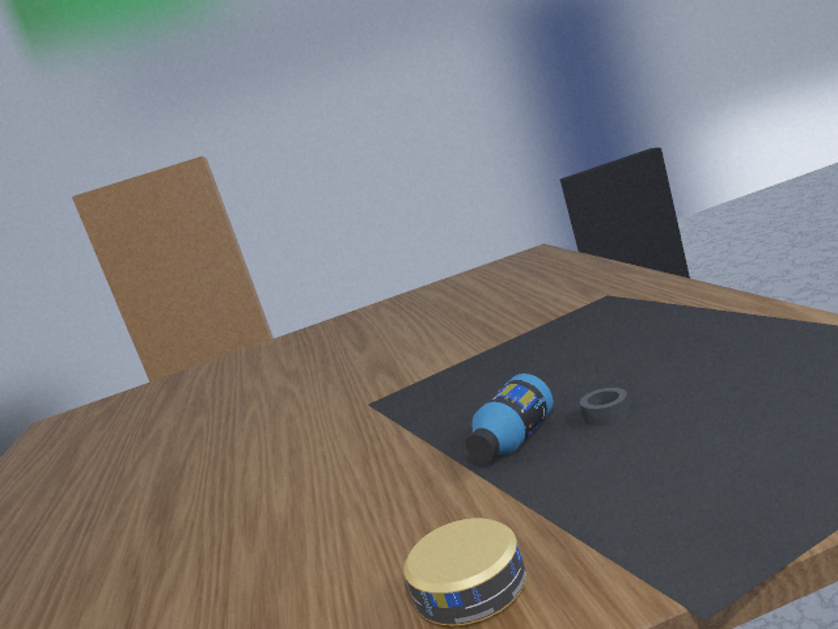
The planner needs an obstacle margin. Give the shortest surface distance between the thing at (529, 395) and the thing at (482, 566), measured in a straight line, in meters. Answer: 0.124
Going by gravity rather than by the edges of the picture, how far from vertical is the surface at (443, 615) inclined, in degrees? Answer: 0
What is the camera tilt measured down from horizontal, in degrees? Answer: 14
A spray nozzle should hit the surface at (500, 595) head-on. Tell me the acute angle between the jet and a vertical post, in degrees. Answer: 90
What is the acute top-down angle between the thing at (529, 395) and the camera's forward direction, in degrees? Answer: 39
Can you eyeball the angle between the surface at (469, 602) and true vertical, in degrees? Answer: 0
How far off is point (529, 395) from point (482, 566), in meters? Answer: 0.262
